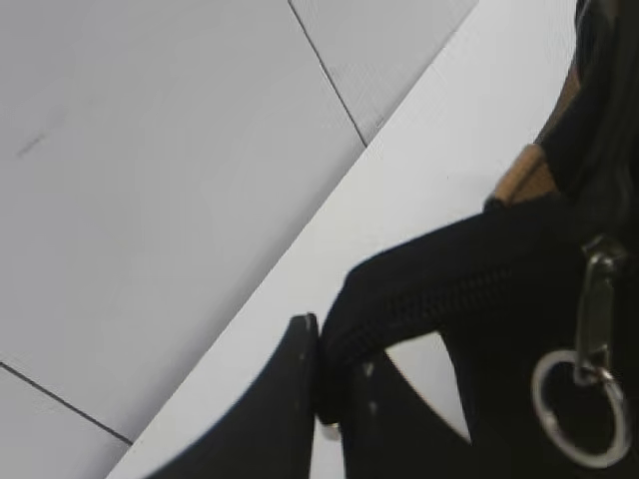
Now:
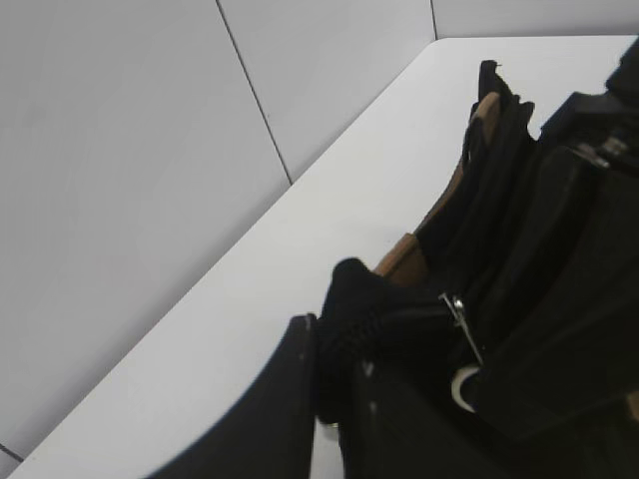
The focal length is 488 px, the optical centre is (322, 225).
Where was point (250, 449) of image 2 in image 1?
on the gripper
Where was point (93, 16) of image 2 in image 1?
out of view
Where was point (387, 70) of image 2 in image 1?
out of view
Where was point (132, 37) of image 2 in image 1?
out of view
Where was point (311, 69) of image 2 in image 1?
out of view
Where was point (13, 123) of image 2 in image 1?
[37, 68]
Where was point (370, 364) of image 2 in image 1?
on the gripper
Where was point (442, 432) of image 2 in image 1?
on the gripper
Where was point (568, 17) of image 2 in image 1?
out of view
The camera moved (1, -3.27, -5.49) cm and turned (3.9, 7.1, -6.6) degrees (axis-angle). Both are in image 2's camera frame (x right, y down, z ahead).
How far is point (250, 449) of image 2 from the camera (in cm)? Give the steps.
Match in image 1: it moves with the camera, so can't triangulate
Depth by eye ≈ 6.7 cm
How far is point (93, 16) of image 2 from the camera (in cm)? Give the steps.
Match in image 1: out of view, so can't triangulate
Depth by eye ≈ 40.5 cm
